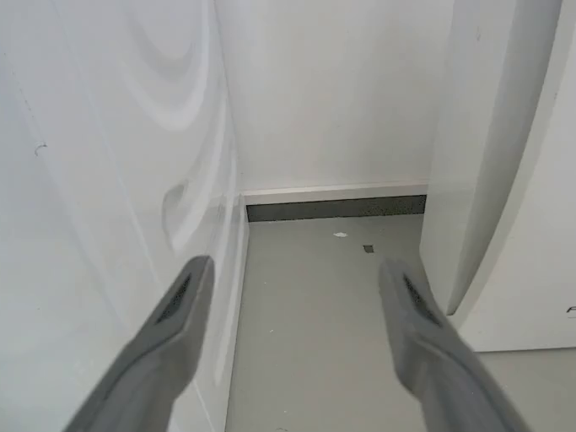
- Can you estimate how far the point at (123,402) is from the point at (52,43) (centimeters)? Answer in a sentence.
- A straight line from the point at (52,43) to the point at (123,402) would be 17.9 cm long.
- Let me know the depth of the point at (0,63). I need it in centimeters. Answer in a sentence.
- In camera coordinates, the point at (0,63) has a depth of 15.8 cm.
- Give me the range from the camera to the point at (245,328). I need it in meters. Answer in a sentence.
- From the viewpoint of this photo, the point at (245,328) is 0.627 m away.
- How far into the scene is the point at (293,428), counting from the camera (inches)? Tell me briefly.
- The depth of the point at (293,428) is 19.4 in.
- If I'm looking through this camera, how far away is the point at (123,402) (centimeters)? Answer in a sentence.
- The range from the camera to the point at (123,402) is 6.7 cm.
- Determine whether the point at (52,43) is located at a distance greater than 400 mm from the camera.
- no
